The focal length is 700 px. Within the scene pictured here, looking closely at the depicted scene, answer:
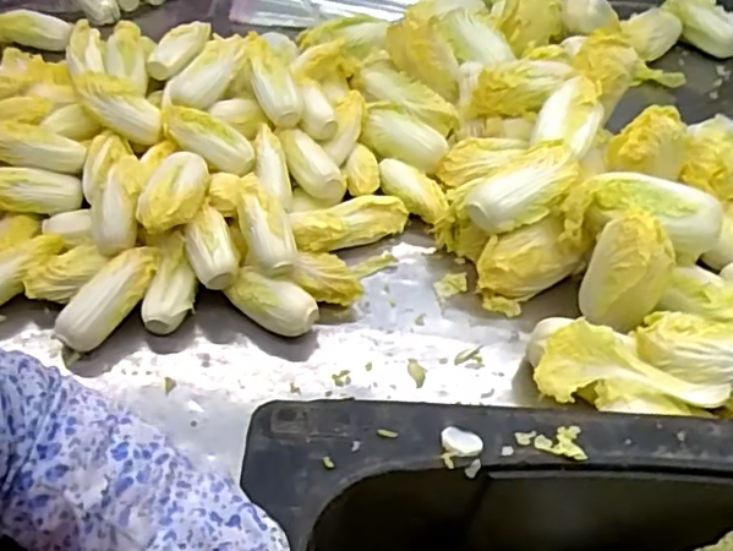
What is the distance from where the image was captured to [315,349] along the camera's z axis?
0.72 metres

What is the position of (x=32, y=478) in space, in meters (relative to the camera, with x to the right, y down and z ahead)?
(-0.166, 0.101, 0.346)

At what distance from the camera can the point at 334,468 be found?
0.46 metres

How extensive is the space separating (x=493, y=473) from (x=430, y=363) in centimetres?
25.2

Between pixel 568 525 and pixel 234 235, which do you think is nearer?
pixel 568 525

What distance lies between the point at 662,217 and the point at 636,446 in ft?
1.00

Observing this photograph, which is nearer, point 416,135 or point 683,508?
point 683,508

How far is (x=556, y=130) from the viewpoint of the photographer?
0.85 metres

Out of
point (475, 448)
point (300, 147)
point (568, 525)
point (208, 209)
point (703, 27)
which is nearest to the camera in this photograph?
point (475, 448)

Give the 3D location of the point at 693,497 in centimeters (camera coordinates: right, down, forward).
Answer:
(23.5, 16.0, 51.7)

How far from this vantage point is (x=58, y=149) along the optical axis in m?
0.77

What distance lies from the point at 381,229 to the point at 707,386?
37.5cm

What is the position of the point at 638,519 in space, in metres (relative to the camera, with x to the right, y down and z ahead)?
(0.202, 0.181, 0.532)

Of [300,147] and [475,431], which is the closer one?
[475,431]

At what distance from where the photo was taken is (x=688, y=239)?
28.71 inches

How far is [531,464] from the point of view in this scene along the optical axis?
0.47 metres

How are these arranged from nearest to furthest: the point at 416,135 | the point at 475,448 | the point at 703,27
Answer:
the point at 475,448
the point at 416,135
the point at 703,27

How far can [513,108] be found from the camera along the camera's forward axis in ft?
2.98

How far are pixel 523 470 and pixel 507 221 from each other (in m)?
0.34

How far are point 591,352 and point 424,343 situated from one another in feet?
0.55

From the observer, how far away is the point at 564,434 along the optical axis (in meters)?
0.49

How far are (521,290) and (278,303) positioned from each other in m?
0.27

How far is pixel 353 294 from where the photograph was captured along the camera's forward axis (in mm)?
743
